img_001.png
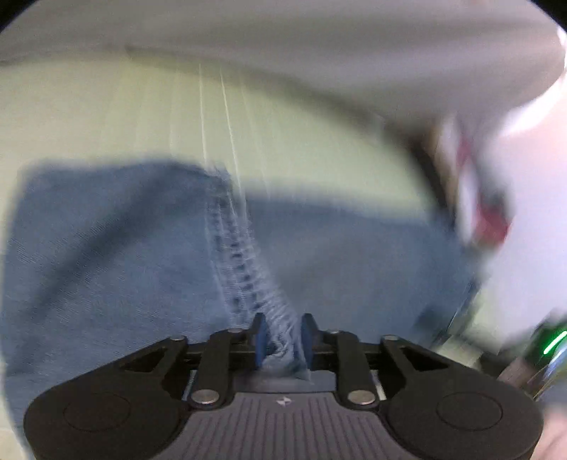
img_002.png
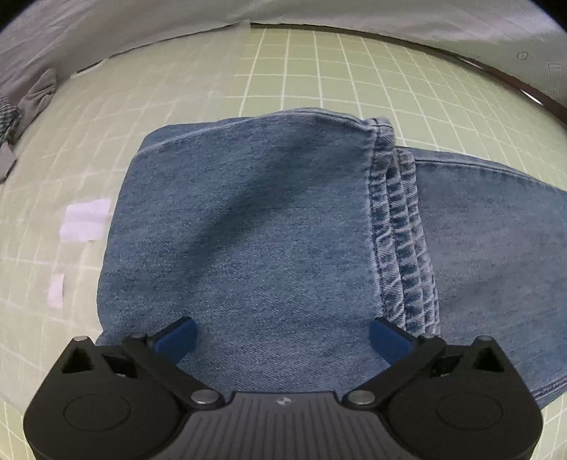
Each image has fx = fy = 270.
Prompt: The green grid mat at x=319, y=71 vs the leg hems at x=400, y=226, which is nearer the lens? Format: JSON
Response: {"value": "leg hems"}

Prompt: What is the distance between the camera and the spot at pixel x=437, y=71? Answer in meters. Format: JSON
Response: {"value_m": 0.28}

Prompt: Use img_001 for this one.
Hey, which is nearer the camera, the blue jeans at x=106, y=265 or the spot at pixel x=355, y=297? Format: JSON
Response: {"value": "blue jeans at x=106, y=265"}

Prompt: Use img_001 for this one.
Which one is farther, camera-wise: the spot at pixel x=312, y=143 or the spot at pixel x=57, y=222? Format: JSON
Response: {"value": "spot at pixel x=312, y=143"}

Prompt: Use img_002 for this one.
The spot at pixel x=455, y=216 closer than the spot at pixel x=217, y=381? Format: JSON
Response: {"value": false}

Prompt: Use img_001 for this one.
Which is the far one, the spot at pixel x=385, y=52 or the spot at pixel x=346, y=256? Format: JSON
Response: {"value": "spot at pixel x=385, y=52"}

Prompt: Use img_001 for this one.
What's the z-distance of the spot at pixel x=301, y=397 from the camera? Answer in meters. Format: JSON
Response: {"value_m": 0.06}

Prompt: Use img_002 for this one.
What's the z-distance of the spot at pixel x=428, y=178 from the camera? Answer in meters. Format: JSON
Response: {"value_m": 0.18}

